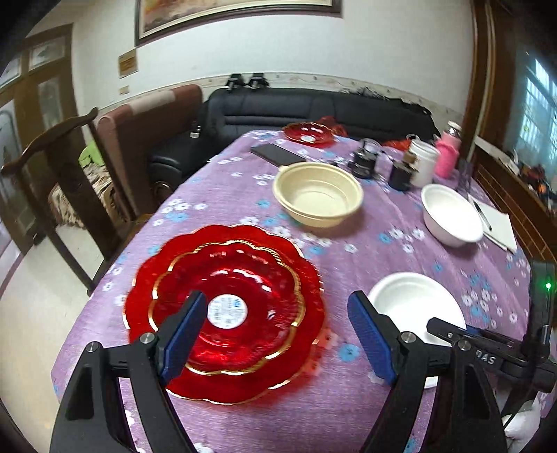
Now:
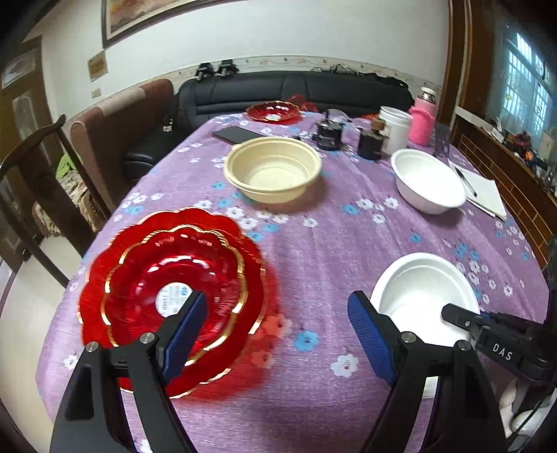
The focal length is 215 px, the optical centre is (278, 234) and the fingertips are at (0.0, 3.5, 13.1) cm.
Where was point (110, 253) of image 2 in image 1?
[159, 259]
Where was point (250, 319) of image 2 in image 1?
[310, 334]
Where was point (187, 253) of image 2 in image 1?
[239, 267]
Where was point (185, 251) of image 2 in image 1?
[237, 265]
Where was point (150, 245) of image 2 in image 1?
[201, 255]
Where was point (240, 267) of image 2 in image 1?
[296, 285]
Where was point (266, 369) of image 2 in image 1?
[314, 376]
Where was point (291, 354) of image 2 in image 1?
[337, 364]
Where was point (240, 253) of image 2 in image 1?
[296, 272]
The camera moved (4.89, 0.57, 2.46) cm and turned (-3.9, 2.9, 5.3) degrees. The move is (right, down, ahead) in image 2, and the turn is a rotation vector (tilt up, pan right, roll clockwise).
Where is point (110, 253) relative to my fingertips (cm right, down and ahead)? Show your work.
In image 1: (159, 259)
Lens distortion: too large to triangulate
Depth ~ 19.6 cm
Right of the camera ~ -19.8 cm
Down from the camera ~ 2.2 cm
Offset = (right, down, depth) - fingertips = (-19.8, 2.2, 19.6) - (0.0, 3.5, 13.1) = (-19.8, -1.3, 6.5) cm
Between the fingers? no
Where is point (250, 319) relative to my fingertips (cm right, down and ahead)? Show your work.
In image 1: (310, 334)
Lens distortion: too large to triangulate
Depth ~ 15.4 cm
Right of the camera ~ -2.1 cm
Down from the camera ~ 6.4 cm
Offset = (right, down, depth) - fingertips = (-2.1, 6.4, 15.4) - (0.0, 3.5, 13.1) = (-2.1, 2.9, 2.3) cm
Between the fingers? no
